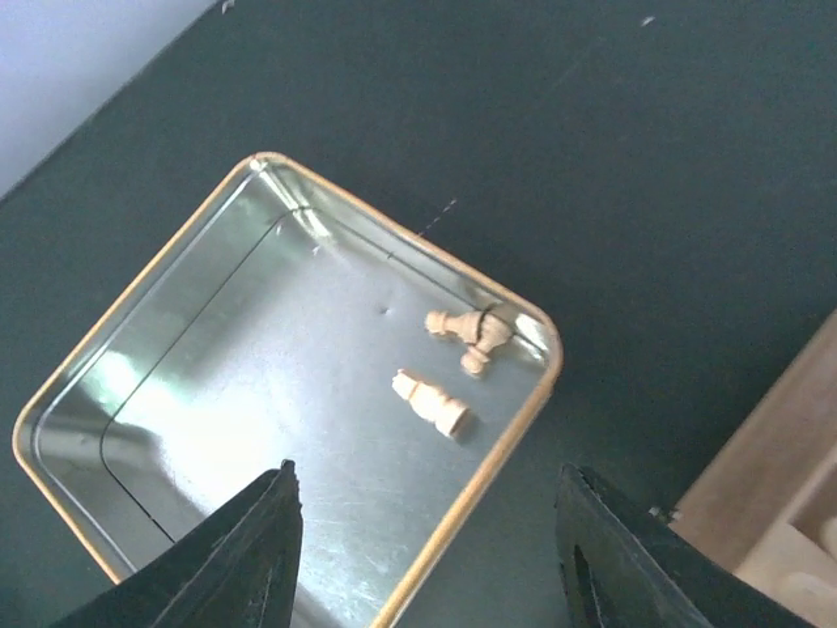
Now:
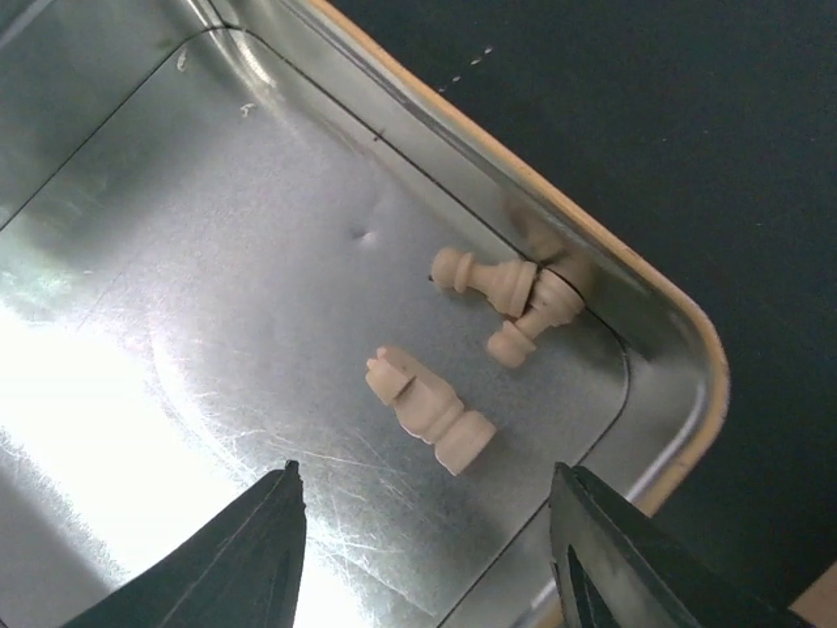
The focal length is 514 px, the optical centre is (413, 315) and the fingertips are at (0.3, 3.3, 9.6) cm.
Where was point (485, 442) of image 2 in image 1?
[461, 412]
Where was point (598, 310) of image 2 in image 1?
[520, 332]
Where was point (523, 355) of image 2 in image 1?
[482, 364]
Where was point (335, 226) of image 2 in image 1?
[370, 308]
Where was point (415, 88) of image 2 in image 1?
[403, 232]
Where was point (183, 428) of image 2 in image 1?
[290, 434]
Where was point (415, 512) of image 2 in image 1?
[429, 467]
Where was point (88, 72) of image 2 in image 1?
[232, 242]
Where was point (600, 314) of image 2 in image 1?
[522, 335]
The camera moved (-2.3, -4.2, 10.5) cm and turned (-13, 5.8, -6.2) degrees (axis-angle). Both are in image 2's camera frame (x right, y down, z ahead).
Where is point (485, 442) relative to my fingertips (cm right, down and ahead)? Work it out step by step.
In image 1: (461, 412)
Lens distortion: small
With the camera's turn undone = (461, 412) rotated by (13, -5.8, 6.2) degrees = (404, 296)
Parallax in y = 296 - 442 = -146 px
Pixels from centre = 296 - 315 = -19 px
Depth = (focal length * move down - pixels from centre * move ahead) / parallax = (514 * (-4.2) - (-19) * 10.5) / (-146) = (-2158.8 - (-199.5)) / (-146) = -1959.3 / (-146) = 13.4 cm
Right of the camera = (x - centre x) * depth / focal length = (485 - 413) * 13.4 / 514 = 1.9 cm
Down from the camera = (y - centre y) * depth / focal length = (442 - 315) * 13.4 / 514 = 3.3 cm
From the fingertips = (right, down, depth) - fingertips = (1.9, 3.3, 13.4) - (0.3, 3.3, 9.6) = (1.6, 0.0, 3.8) cm
Between the fingers? no
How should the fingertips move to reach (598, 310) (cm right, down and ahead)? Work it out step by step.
In image 1: (520, 332)
Lens distortion: small
With the camera's turn undone = (520, 332) rotated by (13, -5.8, 6.2) degrees = (472, 224)
Parallax in x = 472 - 598 = -126 px
Pixels from centre = 472 - 413 = 59 px
Depth = (focal length * move right - pixels from centre * move ahead) / parallax = (514 * (-2.3) - 59 * 10.5) / (-126) = (-1182.2 - 619.5) / (-126) = -1801.7 / (-126) = 14.3 cm
Right of the camera = (x - centre x) * depth / focal length = (598 - 413) * 14.3 / 514 = 5.1 cm
Down from the camera = (y - centre y) * depth / focal length = (310 - 315) * 14.3 / 514 = -0.1 cm
From the fingertips = (right, down, depth) - fingertips = (5.1, -0.1, 14.3) - (0.3, 3.3, 9.6) = (4.8, -3.4, 4.7) cm
Between the fingers? no
